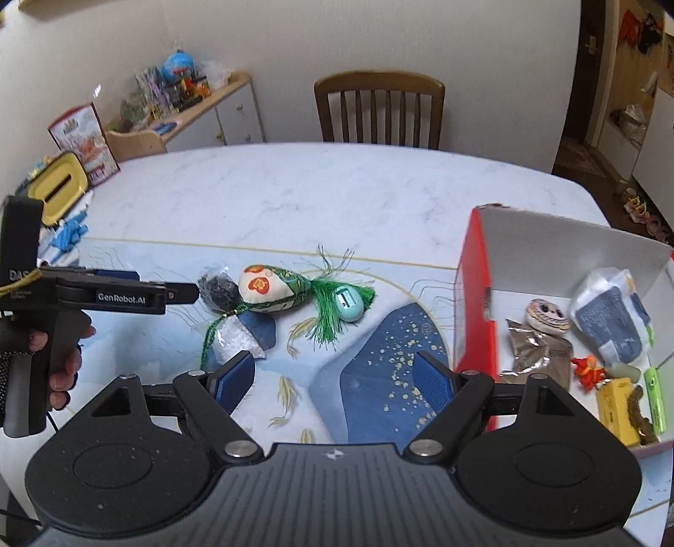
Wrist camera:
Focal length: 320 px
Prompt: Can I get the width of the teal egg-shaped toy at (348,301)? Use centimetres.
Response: The teal egg-shaped toy at (348,301): about 2.8 cm.

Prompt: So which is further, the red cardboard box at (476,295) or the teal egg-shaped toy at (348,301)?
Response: It would be the teal egg-shaped toy.

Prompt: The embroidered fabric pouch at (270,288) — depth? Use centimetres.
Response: That's 30.9 cm.

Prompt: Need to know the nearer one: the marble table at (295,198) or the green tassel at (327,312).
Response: Should be the green tassel.

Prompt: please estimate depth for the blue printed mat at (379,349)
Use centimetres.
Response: Looks like 30.0 cm.

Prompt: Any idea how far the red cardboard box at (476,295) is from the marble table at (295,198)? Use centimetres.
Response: About 33.4 cm apart.

